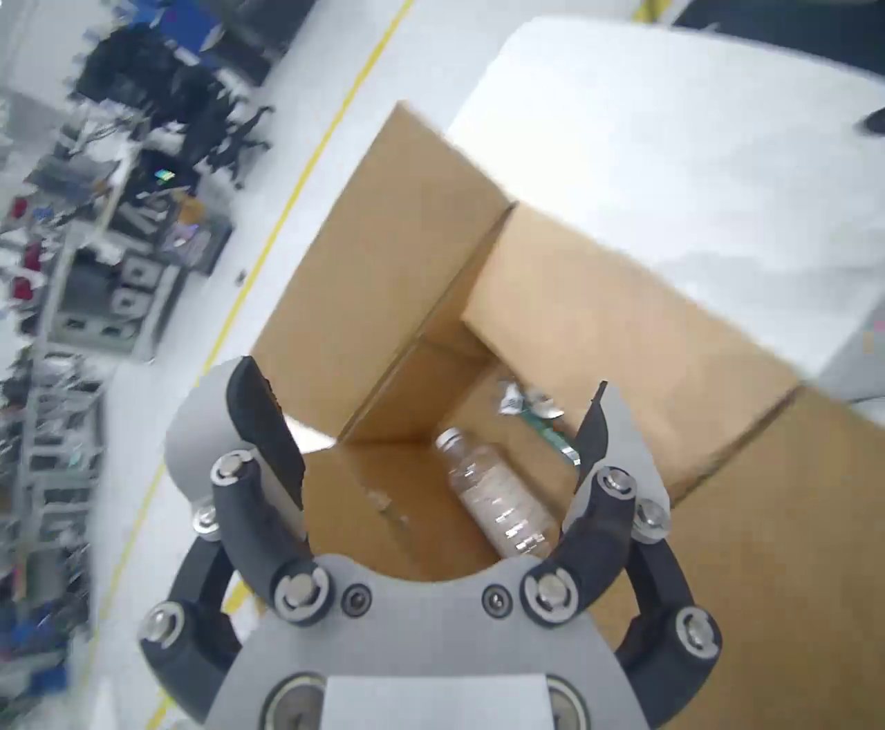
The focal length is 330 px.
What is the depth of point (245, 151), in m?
2.59
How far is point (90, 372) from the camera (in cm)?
388.7
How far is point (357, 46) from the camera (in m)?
1.97
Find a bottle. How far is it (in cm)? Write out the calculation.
Position in the image: (502, 505)
Edge pixels: (470, 512), (518, 477)
Apparent span = sqrt((518 - 470)^2 + (512 - 477)^2) = 59 px
True span ≈ 6.7 cm
Depth = focal length * true span / apparent span = 330 * 6.7 / 59 = 37.5 cm
